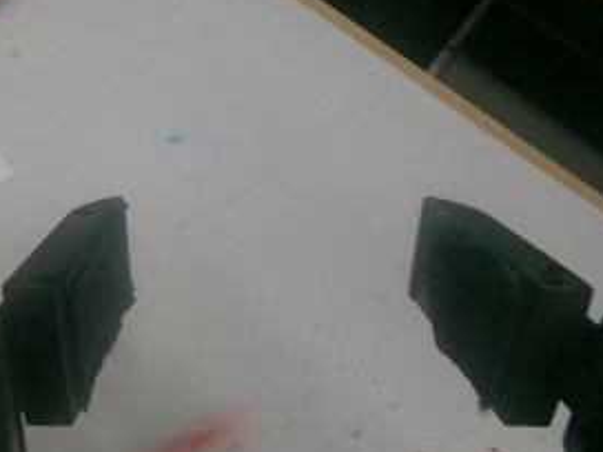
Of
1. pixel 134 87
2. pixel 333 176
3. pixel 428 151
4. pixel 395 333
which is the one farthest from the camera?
pixel 428 151

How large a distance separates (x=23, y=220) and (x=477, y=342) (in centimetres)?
16.3

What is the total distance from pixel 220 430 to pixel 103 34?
23.9 cm

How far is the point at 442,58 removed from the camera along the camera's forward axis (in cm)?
164.2

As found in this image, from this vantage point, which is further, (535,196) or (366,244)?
(535,196)

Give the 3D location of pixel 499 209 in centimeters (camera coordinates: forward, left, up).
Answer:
(35.5, -13.5, 1.2)

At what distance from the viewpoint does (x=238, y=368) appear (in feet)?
0.58

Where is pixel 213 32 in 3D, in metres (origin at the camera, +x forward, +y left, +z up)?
(0.341, 0.064, 0.141)

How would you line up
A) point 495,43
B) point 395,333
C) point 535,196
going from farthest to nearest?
point 495,43 → point 535,196 → point 395,333

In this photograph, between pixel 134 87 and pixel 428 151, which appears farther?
pixel 428 151

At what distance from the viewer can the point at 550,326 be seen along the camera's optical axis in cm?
7.3

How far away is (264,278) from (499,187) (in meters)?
0.24

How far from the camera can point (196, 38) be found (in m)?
0.32

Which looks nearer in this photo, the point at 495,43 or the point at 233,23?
the point at 233,23

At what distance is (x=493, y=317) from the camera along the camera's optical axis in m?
0.08

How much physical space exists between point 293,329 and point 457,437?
0.08m

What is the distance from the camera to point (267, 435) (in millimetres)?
166

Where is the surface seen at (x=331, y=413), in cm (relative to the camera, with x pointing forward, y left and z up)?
(18.3, -1.0, -7.0)

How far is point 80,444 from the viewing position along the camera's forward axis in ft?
0.44

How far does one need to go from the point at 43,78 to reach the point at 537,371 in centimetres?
24.5

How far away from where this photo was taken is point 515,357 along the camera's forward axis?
7.6cm

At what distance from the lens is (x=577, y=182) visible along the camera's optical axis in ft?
1.61

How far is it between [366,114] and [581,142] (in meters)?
1.45
